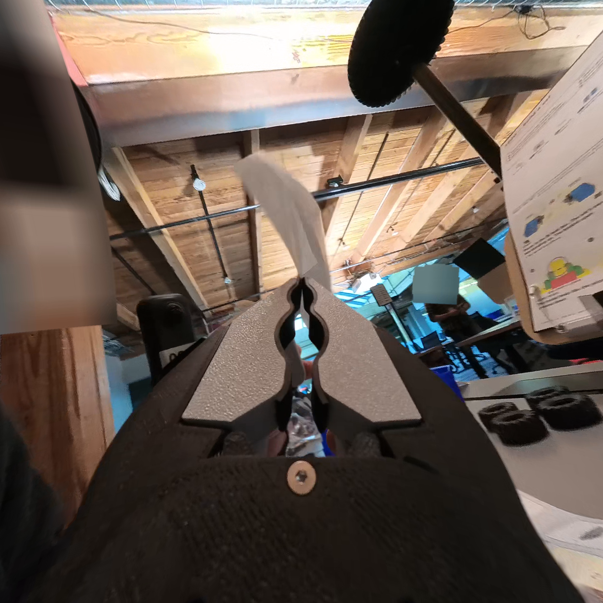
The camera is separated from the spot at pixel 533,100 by 12.2 ft.
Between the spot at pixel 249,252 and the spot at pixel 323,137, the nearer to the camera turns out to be the spot at pixel 323,137.
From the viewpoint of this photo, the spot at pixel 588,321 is 1.0 ft away.
